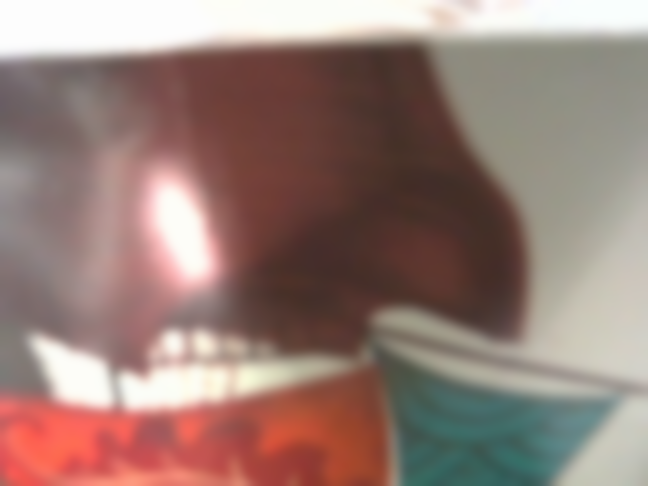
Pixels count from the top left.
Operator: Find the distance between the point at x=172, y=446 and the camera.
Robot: 2.9 in
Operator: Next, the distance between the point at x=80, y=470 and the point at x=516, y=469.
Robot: 2.7 in
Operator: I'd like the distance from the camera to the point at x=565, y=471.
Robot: 2.1 in
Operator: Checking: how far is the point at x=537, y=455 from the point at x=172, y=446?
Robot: 2.5 in
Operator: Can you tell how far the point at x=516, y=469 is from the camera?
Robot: 2.6 in
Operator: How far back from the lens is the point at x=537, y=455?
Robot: 2.3 in
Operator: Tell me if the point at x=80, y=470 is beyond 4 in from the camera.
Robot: No
